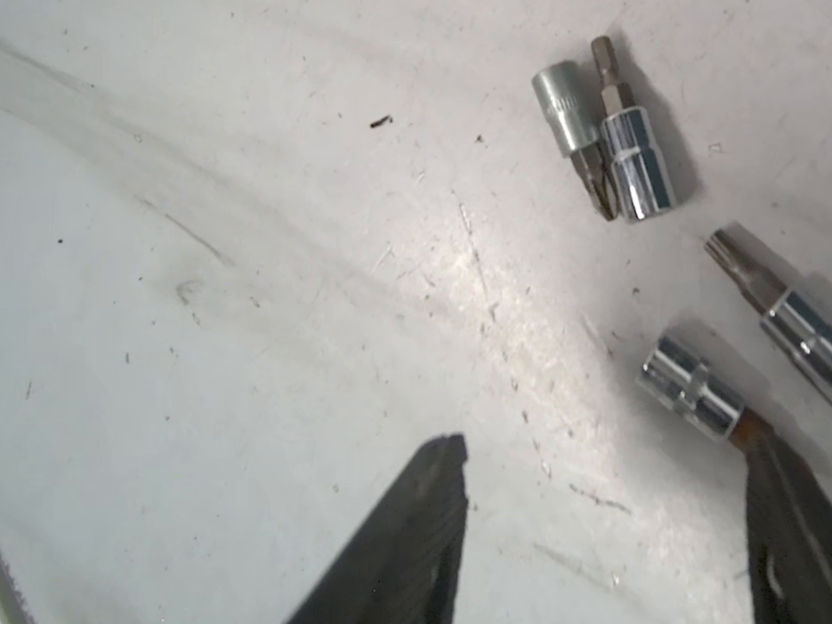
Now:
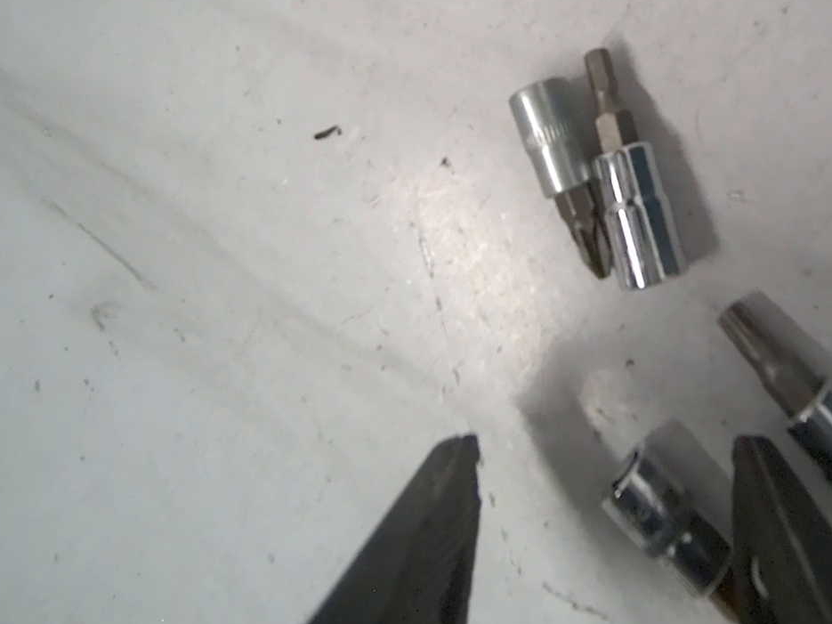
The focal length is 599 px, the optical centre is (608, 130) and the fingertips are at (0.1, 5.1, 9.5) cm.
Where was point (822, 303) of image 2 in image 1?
[787, 228]
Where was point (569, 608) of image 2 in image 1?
[592, 503]
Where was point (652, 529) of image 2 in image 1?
[675, 392]
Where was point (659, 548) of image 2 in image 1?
[683, 406]
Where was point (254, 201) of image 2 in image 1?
[318, 183]
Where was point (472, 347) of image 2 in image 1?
[505, 289]
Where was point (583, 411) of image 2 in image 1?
[599, 335]
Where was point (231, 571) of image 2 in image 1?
[301, 503]
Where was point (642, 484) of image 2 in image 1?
[663, 356]
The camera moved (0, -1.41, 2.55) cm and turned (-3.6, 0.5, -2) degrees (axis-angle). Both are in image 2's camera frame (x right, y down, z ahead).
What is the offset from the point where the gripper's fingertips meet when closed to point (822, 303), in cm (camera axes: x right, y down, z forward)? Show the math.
Same point in image 1: (787, 228)
Lens distortion: small
Corrected for the turn = (787, 228) rotated by (3.6, -0.5, 2) degrees = (777, 196)
Parallax in y = 196 - 303 = -107 px
Pixels from centre = 196 - 130 = 66 px
Depth = (focal length * move down - pixels from centre * move ahead) / parallax = (599 * (-1.41) - 66 * 2.55) / (-107) = (-844.59 - 168.3) / (-107) = -1012.89 / (-107) = 9.5 cm
Right of the camera ≈ 3.4 cm
Down from the camera ≈ 2.5 cm
Offset = (right, down, depth) - fingertips = (3.4, 2.5, 9.5) - (0.1, 5.1, 9.5) = (3.3, -2.6, 0.0) cm
Between the fingers? no
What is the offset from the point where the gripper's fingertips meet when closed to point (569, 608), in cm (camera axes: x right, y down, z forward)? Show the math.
Same point in image 1: (592, 503)
Lens distortion: small
Corrected for the turn = (592, 503) rotated by (3.6, -0.5, 2) degrees = (576, 452)
Parallax in y = 452 - 608 = -156 px
Pixels from centre = 452 - 130 = 322 px
Depth = (focal length * move down - pixels from centre * move ahead) / parallax = (599 * (-1.41) - 322 * 2.55) / (-156) = (-844.59 - 821.1) / (-156) = -1665.69 / (-156) = 10.7 cm
Right of the camera ≈ -0.7 cm
Down from the camera ≈ 8.0 cm
Offset = (right, down, depth) - fingertips = (-0.7, 8.0, 10.7) - (0.1, 5.1, 9.5) = (-0.8, 2.9, 1.2) cm
Between the fingers? no
